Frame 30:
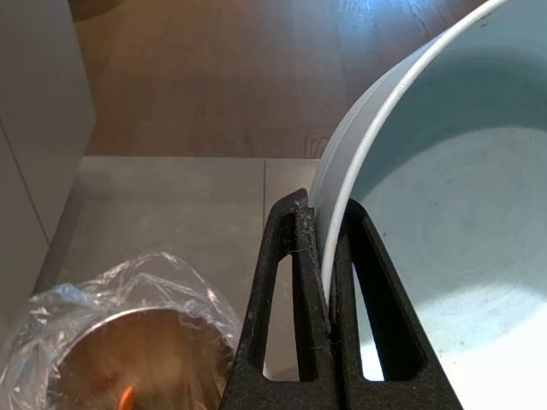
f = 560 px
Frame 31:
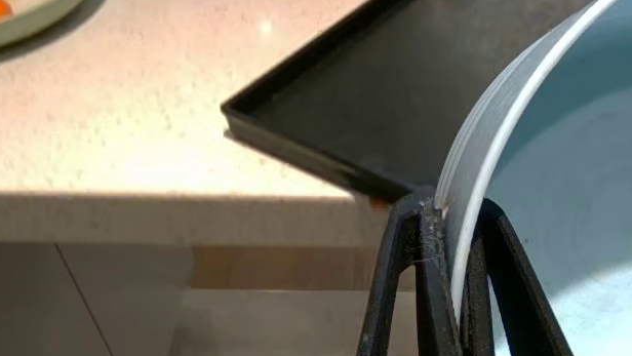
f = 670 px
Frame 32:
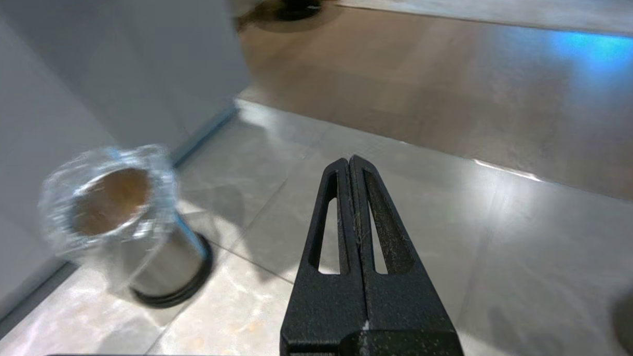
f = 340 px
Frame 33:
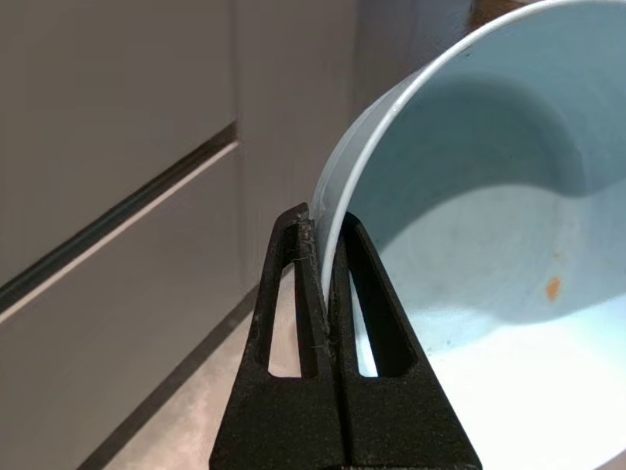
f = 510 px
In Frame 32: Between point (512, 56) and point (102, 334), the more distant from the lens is point (512, 56).
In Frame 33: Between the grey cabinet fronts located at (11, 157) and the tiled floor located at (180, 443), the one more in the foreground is the grey cabinet fronts.
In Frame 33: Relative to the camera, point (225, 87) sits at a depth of 53.8 cm.
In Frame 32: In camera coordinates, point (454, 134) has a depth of 108.6 cm.
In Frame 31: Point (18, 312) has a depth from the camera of 66.4 cm.
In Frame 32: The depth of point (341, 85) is 135.8 cm.
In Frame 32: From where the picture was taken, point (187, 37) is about 98.0 cm away.
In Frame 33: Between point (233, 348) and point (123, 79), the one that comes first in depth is point (123, 79).
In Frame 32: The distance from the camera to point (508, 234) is 82.1 cm.
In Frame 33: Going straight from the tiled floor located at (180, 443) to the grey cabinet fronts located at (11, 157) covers 54.9 cm.
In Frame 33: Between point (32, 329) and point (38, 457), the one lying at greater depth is point (38, 457).
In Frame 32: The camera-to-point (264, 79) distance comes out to 146.2 cm.
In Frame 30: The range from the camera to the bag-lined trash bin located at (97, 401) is 59.3 cm.
